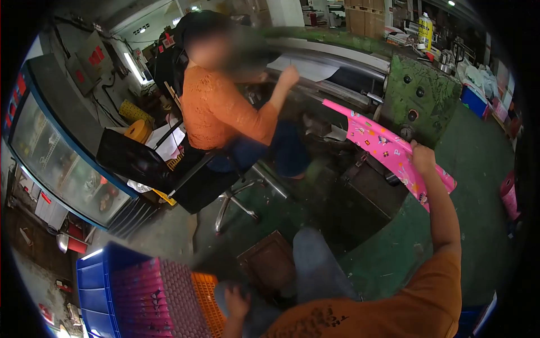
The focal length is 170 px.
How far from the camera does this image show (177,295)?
501mm

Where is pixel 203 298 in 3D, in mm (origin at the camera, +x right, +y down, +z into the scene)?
(-350, 716, 736)

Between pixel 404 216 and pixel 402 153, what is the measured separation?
915 millimetres

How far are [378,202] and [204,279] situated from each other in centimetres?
102.9

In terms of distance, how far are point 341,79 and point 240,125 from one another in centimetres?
71.0

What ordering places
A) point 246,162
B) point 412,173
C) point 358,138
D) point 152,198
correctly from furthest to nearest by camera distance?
point 152,198
point 246,162
point 358,138
point 412,173

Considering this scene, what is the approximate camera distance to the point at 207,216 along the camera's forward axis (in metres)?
1.320

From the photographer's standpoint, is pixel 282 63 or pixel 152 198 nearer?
pixel 282 63

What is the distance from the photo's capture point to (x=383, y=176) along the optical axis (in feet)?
1.800

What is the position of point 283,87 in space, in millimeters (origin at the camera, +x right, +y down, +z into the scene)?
(73, -325, 607)

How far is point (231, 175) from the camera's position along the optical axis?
0.864 m

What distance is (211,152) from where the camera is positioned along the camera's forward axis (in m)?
0.751

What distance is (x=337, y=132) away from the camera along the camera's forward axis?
4.368ft

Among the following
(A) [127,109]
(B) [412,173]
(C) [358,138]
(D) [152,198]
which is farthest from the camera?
(A) [127,109]

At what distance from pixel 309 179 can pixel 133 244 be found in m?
1.759

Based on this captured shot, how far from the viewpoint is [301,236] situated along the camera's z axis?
0.629 metres

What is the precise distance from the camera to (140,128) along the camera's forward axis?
1592 millimetres

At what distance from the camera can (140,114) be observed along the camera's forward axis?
222.0 centimetres

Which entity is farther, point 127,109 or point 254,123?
point 127,109

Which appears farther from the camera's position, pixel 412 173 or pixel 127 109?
pixel 127 109

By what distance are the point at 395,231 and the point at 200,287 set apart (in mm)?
1330

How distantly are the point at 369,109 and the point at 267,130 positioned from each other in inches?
16.74

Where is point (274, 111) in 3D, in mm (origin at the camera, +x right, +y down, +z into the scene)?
(34, -220, 599)
